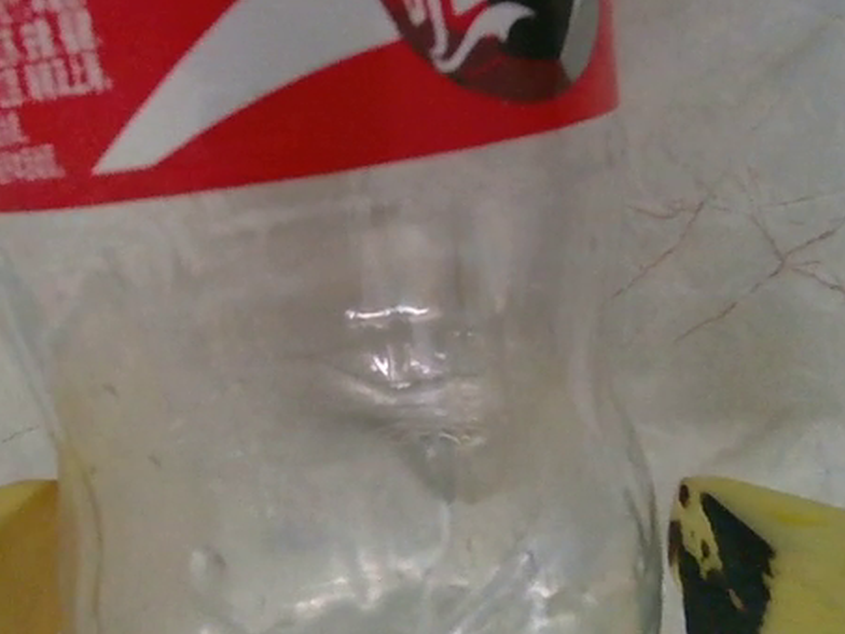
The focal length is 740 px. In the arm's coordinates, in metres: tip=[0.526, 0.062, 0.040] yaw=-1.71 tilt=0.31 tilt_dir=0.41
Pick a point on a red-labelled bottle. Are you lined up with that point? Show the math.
Red-labelled bottle: pixel (347, 351)
Spot straight below the gripper: (370, 517)
Error right in the image ≈ -0.001 m
Error up in the image ≈ 0.024 m
Image right, in the arm's axes = (cos(yaw), sin(yaw)) = (cos(-1.71), sin(-1.71)) = (-0.139, -0.990)
Image up, in the arm's axes = (-sin(yaw), cos(yaw)) = (0.990, -0.139)
Move = error right × image right + error up × image up = -0.001 × (-0.139, -0.990) + 0.024 × (0.990, -0.139) = (0.024, -0.002) m
Goal = tip + move = (0.526, 0.062) + (0.024, -0.002) = (0.550, 0.060) m
Distance to move = √(0.024² + (-0.002)²) = 0.024 m
Lined up (within 0.02 m)? 0.024 ≥ 0.02, so no
